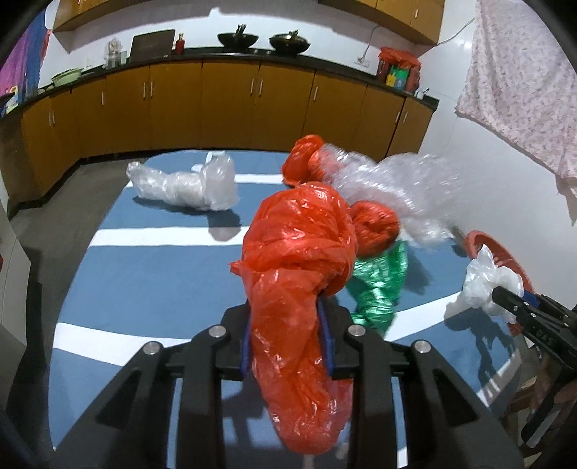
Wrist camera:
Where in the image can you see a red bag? (299, 259)
